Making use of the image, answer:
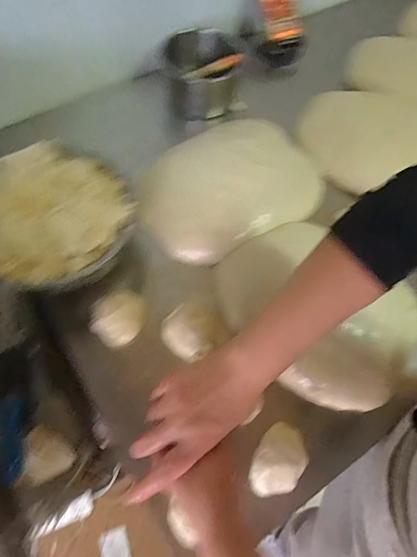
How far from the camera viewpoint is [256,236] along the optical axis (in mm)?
570

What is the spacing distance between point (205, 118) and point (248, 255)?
35.5 centimetres

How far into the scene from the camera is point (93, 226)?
49.1cm

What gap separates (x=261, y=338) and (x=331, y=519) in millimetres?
457

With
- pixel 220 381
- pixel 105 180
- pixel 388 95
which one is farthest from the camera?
pixel 388 95

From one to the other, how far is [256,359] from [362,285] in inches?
4.54

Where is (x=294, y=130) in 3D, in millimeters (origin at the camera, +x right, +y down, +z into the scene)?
(194, -334, 814)

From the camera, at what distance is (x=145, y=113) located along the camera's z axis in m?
0.760

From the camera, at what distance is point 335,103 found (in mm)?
754

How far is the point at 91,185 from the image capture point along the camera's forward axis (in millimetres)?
520

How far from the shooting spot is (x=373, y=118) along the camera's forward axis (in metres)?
0.765

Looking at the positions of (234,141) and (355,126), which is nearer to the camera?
(234,141)

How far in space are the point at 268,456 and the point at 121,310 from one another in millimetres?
268

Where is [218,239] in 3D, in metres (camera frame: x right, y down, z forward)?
(0.015, -0.062, 0.571)

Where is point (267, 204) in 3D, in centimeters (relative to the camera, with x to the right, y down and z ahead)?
(9.8, -12.2, 59.5)

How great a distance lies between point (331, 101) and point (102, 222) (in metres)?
0.560

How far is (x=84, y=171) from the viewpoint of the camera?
536 millimetres

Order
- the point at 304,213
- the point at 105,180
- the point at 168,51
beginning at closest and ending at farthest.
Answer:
the point at 105,180 → the point at 304,213 → the point at 168,51

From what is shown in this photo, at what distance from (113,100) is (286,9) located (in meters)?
0.465

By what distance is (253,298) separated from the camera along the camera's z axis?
0.556m

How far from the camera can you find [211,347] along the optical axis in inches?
19.75

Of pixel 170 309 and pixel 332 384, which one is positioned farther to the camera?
pixel 170 309

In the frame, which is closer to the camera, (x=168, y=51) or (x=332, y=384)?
(x=332, y=384)
